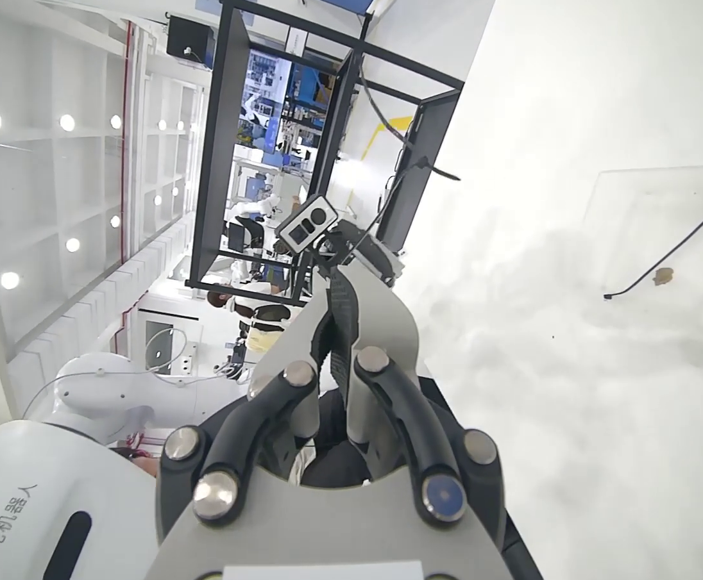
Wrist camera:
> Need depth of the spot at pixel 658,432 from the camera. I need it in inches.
Somewhere near 7.9 inches.
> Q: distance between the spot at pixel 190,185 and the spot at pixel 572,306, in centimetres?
Somewhere around 526.7 centimetres.
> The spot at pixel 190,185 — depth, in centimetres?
Approximately 450.4 centimetres.
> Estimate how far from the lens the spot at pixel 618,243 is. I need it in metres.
The depth is 0.242 metres.
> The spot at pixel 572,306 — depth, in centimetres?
I'd say 27.3 centimetres.
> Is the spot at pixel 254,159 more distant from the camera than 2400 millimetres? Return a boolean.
True
